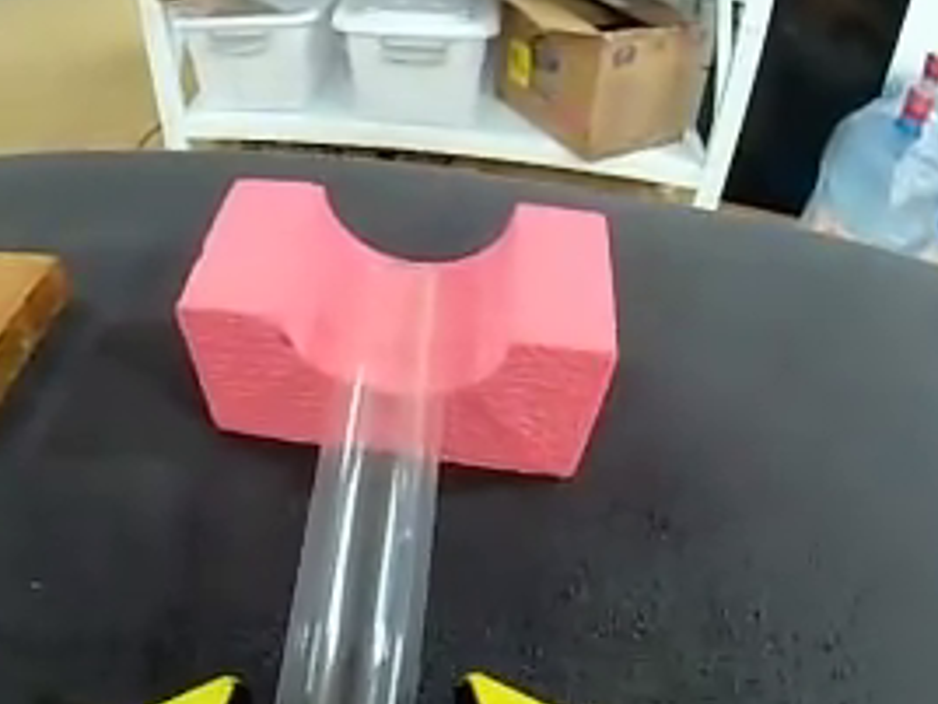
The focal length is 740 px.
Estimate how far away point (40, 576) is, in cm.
13.8
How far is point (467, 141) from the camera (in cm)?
137.5
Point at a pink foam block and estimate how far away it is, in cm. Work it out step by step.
Pixel: (295, 309)
Edges: (183, 301), (615, 349)
Apparent size = sqrt((615 - 183)^2 + (349 - 301)^2) = 435 px
Real size: about 8.0 cm
Depth = focal length * real size / apparent size = 740 * 8.0 / 435 = 13.6 cm
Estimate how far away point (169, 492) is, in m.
0.152
